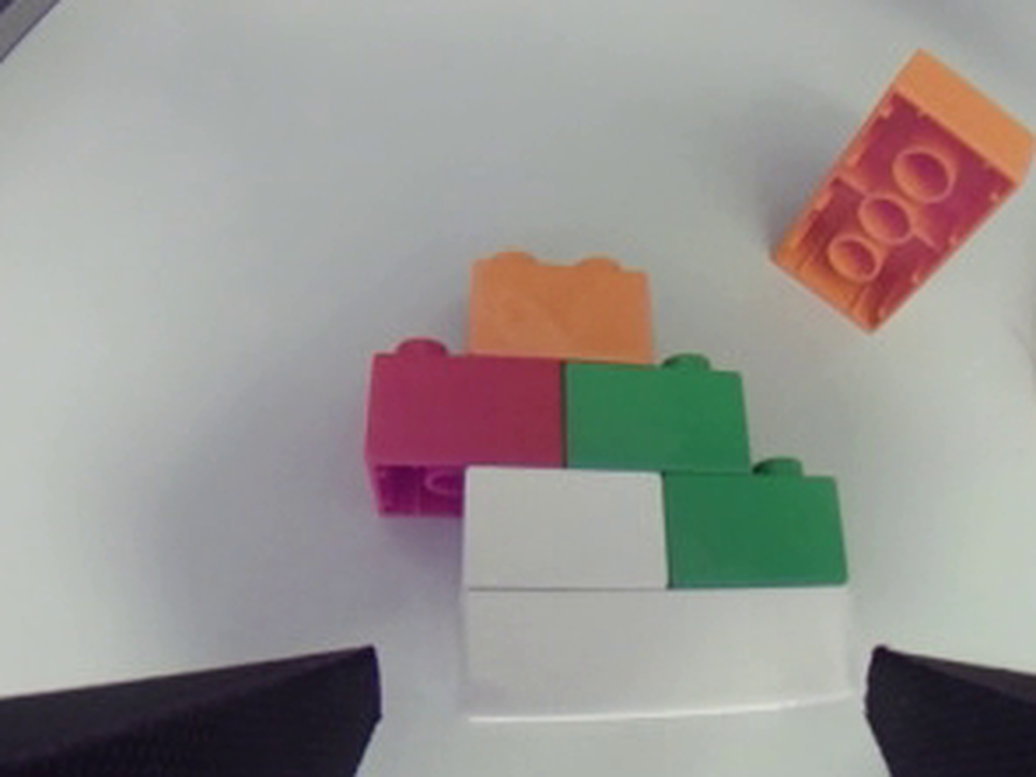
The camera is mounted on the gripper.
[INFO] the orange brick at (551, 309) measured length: 0.031 m
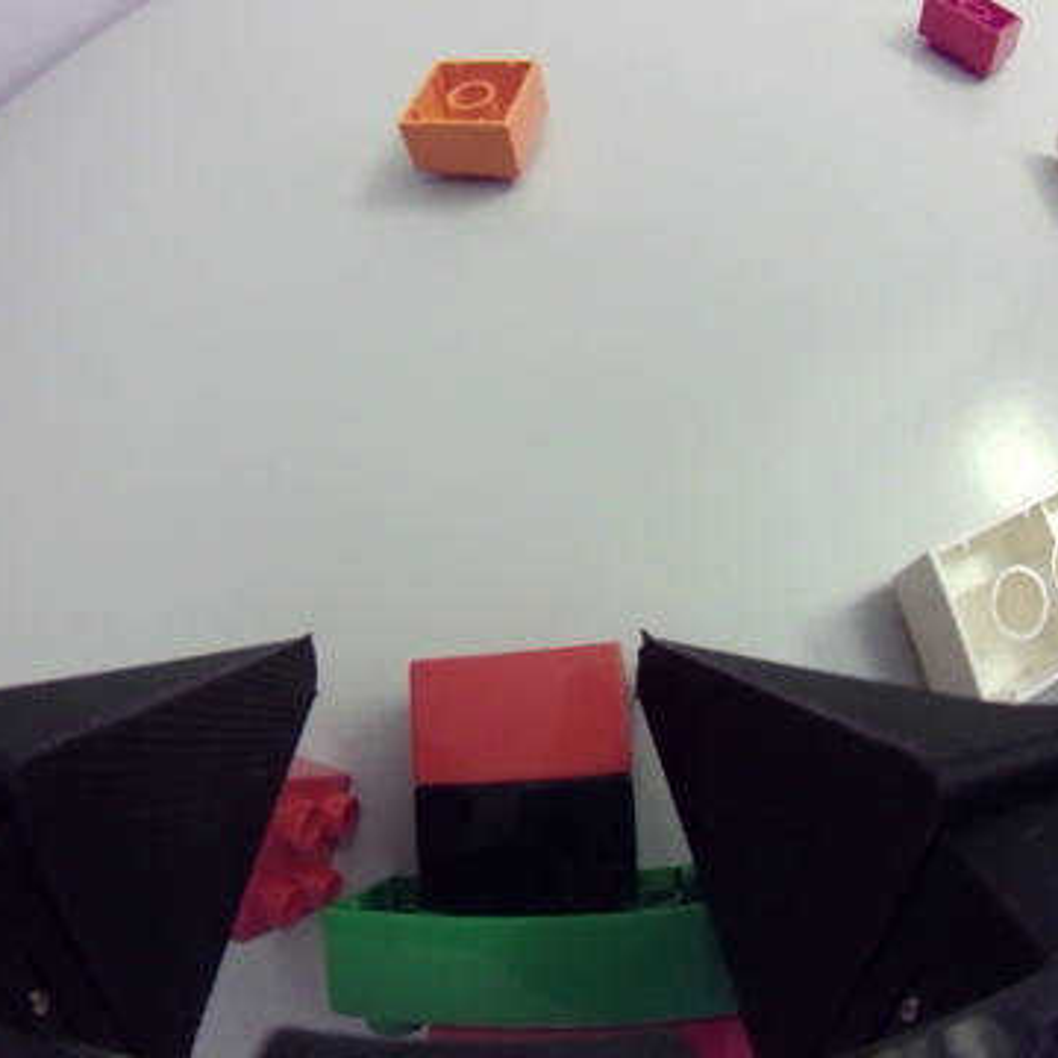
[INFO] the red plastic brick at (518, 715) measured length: 0.033 m
